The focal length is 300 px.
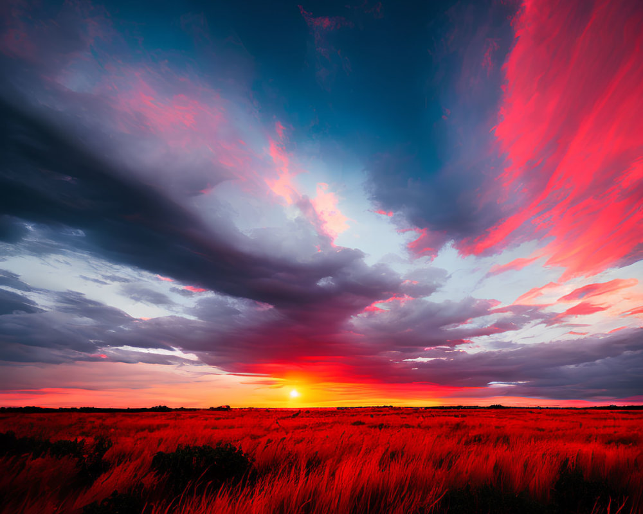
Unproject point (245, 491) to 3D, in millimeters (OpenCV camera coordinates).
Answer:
(-897, 2782, 3514)

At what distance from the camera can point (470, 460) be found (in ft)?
16.3

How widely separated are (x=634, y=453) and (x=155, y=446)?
10.9 metres

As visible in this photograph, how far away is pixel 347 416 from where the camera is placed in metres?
35.7

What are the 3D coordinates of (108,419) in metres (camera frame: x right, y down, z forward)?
(-22.45, 17.10, 31.17)

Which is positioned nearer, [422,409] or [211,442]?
[211,442]

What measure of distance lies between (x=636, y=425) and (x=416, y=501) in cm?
3110

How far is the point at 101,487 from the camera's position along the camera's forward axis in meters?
3.34

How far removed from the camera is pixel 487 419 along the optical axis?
27.3 meters

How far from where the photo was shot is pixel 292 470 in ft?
13.5

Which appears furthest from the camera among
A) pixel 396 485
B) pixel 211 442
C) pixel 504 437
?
pixel 504 437

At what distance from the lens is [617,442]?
41.0 ft

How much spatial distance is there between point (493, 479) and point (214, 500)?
4.05 metres

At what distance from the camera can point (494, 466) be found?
5.08 meters

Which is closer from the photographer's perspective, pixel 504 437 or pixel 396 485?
pixel 396 485

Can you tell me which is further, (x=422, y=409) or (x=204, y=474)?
(x=422, y=409)

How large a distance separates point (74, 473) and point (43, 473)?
679 mm

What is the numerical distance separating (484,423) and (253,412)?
49726 mm

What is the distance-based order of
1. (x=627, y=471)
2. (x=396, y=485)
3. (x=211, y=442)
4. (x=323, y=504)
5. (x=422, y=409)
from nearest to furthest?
(x=323, y=504) < (x=396, y=485) < (x=627, y=471) < (x=211, y=442) < (x=422, y=409)

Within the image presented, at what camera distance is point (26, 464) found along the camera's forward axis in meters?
3.55

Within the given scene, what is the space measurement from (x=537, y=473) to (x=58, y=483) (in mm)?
6501

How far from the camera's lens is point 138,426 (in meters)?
22.0

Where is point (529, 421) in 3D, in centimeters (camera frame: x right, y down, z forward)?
(1842, 1454, 2620)
